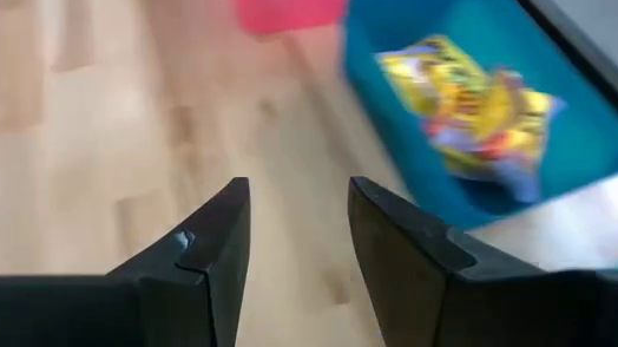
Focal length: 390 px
To bring the tool in line with the blue bin at (388, 132), nudge it right.
Projected onto the approach axis, the distance from the fingertips to the blue bin at (388, 132) comes to 161 mm.
